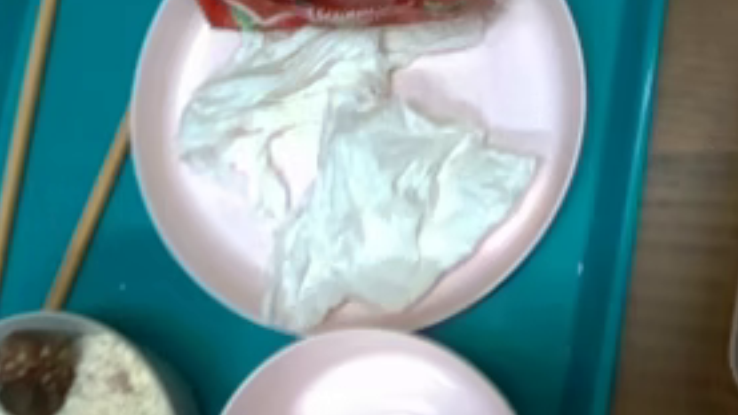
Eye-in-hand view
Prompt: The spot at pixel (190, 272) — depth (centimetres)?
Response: 34.8 centimetres.

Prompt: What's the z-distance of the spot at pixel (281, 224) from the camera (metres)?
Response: 0.353 metres.

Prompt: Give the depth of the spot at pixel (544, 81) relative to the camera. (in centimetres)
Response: 32.8 centimetres.

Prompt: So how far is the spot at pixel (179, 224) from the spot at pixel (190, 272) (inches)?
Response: 0.8 inches.

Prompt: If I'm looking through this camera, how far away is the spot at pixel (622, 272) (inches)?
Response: 12.3 inches.

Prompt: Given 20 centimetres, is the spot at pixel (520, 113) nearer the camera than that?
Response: No.

